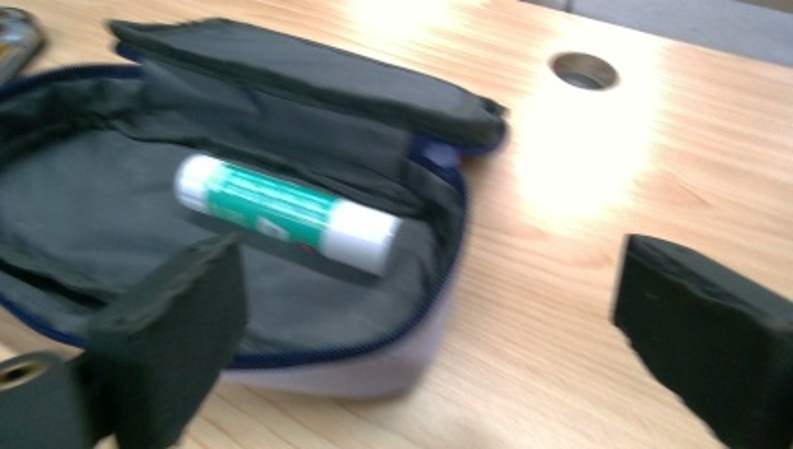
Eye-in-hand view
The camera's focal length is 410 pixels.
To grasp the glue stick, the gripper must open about 24 millimeters.
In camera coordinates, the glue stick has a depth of 168 millimeters.
